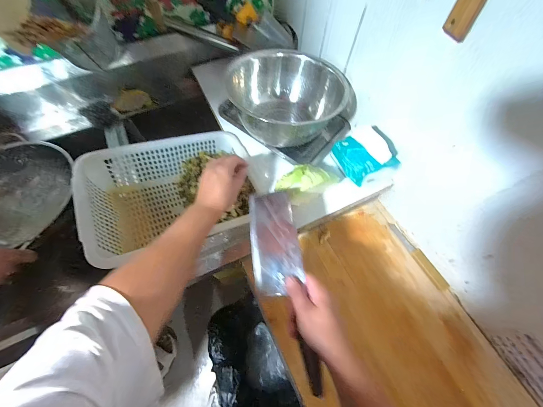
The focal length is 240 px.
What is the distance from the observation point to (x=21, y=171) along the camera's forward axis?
2.068 feet

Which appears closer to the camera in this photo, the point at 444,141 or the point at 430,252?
the point at 444,141

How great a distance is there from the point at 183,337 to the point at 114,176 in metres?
0.91

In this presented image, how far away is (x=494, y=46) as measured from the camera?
302mm

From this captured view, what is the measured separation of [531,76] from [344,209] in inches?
13.33

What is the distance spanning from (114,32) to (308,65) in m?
0.51

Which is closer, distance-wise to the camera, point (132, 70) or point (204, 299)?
point (132, 70)

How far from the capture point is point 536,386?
0.43 m

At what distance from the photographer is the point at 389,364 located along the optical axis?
0.47 m

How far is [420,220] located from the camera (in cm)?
53.4

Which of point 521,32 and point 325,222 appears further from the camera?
point 325,222

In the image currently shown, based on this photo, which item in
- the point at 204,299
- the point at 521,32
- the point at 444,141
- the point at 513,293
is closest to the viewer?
the point at 521,32

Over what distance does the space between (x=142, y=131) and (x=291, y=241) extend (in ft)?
1.98

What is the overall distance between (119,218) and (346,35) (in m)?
0.63

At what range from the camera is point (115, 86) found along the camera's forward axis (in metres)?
0.67

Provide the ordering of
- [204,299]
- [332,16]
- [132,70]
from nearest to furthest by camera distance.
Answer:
[332,16] < [132,70] < [204,299]

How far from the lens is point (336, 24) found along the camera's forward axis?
532 millimetres

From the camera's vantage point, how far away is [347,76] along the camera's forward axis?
1.806 ft

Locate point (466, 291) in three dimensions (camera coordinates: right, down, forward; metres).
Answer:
(0.402, 0.182, 0.489)

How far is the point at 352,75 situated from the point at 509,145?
0.33 m

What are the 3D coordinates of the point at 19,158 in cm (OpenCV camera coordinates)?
(-67.1, -12.0, 63.3)

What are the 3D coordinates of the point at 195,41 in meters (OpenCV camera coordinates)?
(-0.223, -0.480, 0.701)

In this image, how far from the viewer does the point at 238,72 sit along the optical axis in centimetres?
51.8
